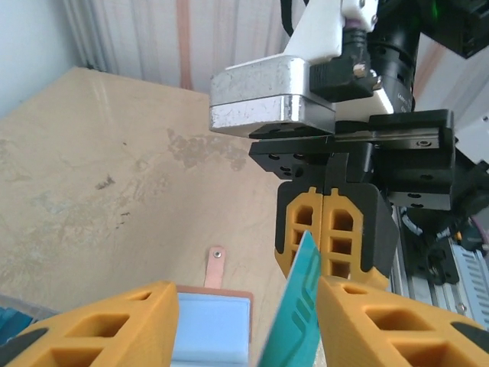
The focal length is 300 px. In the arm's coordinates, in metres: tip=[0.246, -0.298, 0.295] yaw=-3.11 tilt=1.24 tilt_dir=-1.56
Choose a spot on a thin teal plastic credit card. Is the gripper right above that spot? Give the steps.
Thin teal plastic credit card: at (300, 310)
Going straight down, the gripper lands: below the picture
Gap right in the picture ≈ 0.027 m
Gap up in the picture ≈ 0.008 m
Picture right, in the arm's axes = (cos(yaw), sin(yaw)) = (cos(-3.11), sin(-3.11)) = (-1.000, -0.032)
Picture up, in the arm's axes = (-sin(yaw), cos(yaw)) = (0.032, -1.000)
Move = gap right × picture right + gap up × picture up = 0.027 × (-1.000, -0.032) + 0.008 × (0.032, -1.000) = (-0.027, -0.009) m
Target = tip + move = (0.246, -0.298) + (-0.027, -0.009) = (0.219, -0.307) m
Distance to move = √((-0.027)² + (-0.009)²) = 0.028 m
Lined up (within 0.02 m)? 0.028 ≥ 0.02, so no
